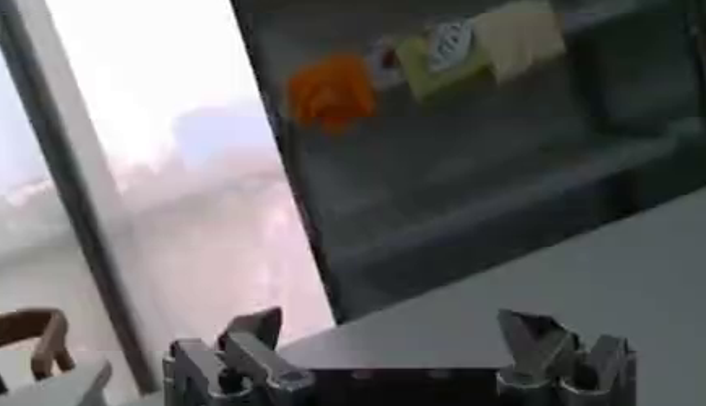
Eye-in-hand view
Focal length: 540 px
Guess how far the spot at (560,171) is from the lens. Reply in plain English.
Approximately 1.33 metres.
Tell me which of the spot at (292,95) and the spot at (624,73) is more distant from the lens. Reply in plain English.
The spot at (624,73), it's more distant.
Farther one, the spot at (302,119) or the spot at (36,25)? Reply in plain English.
the spot at (36,25)
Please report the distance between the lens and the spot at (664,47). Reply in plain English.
Roughly 1.26 metres.
